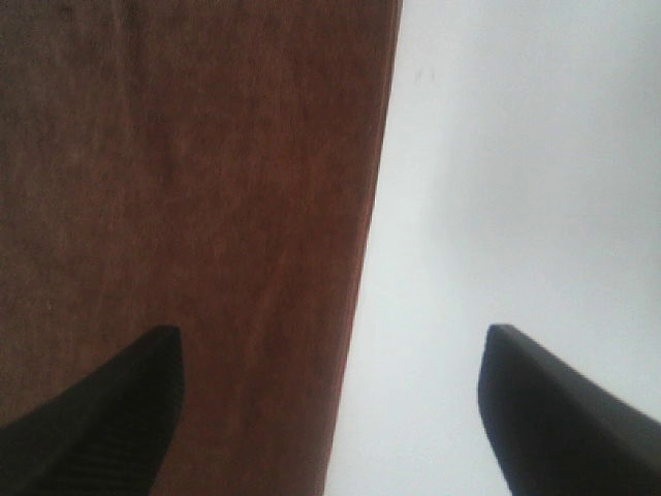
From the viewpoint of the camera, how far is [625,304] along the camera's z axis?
0.758ft

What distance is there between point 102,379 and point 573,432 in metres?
0.08

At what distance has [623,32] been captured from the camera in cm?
21.7

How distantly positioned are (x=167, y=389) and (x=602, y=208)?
0.20 m

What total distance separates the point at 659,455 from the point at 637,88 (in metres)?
0.19

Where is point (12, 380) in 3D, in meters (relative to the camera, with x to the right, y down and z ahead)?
(-0.212, 0.100, 0.348)

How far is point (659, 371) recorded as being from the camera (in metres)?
0.23

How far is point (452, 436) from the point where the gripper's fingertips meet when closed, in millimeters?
182

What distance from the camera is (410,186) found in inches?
10.38

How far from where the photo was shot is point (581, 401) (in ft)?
0.28

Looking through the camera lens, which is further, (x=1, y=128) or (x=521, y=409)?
(x=1, y=128)

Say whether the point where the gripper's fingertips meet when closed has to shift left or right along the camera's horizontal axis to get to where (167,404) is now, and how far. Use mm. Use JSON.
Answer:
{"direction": "left", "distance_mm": 35}

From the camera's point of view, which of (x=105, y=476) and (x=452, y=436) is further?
(x=452, y=436)

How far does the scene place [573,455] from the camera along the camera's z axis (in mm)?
81

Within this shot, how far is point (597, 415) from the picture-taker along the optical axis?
8.1 cm

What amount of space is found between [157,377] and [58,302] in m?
0.26

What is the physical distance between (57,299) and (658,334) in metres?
0.33

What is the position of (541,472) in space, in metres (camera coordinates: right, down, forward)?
(0.037, 0.043, 0.093)

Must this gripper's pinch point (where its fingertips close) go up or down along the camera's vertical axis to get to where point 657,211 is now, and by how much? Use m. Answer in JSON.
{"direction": "up", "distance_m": 0.039}

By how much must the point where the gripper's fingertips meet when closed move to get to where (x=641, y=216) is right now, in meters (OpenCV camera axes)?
(0.133, -0.037, 0.104)

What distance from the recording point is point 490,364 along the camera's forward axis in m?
0.12

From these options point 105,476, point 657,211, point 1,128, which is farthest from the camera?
point 1,128

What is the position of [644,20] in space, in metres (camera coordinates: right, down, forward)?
(0.129, -0.086, 0.214)

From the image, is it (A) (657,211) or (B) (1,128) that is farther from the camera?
(B) (1,128)

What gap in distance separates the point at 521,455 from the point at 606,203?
0.16 meters

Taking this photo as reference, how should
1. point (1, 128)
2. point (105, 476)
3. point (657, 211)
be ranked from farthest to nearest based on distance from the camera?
point (1, 128)
point (657, 211)
point (105, 476)

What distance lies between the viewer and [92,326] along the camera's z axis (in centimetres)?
32.6
